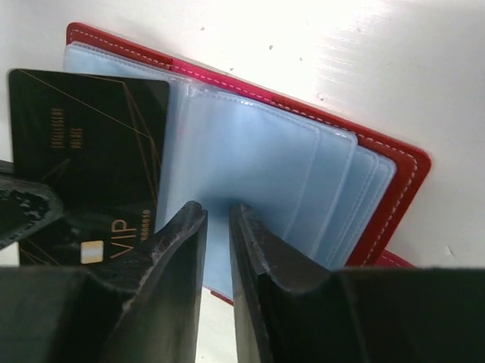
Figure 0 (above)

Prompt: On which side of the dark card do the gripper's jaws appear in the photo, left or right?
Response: right

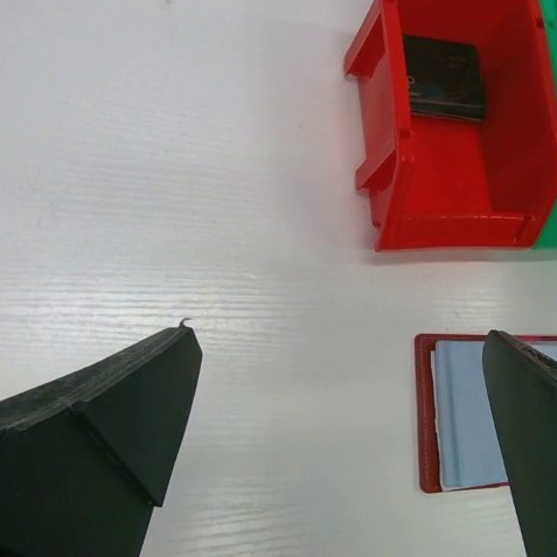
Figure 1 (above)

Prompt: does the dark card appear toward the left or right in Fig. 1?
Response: right

